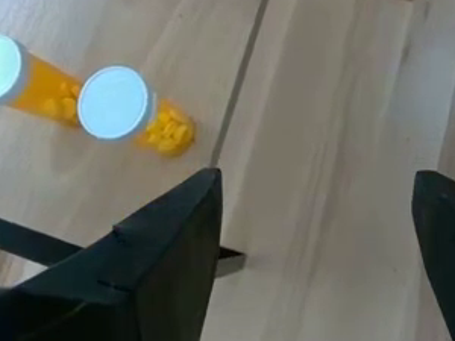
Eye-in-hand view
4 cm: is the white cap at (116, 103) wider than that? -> no
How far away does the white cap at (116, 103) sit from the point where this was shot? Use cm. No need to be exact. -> 17
